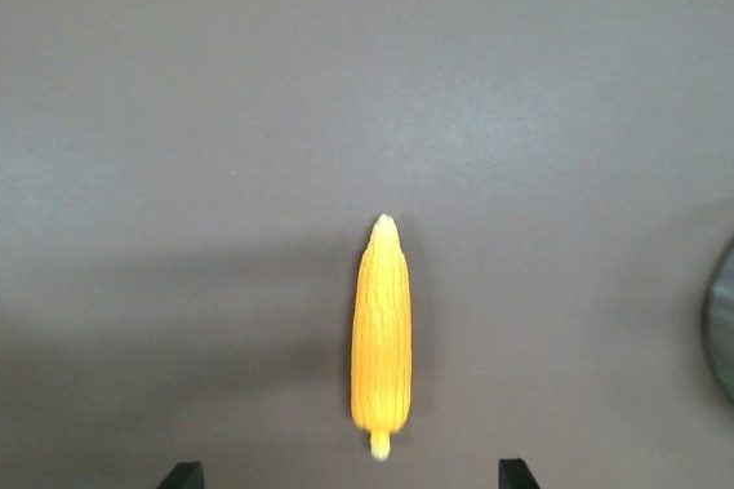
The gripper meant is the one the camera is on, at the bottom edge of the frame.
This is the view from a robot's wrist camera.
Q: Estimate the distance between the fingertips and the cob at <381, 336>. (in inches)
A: 9.0 in.
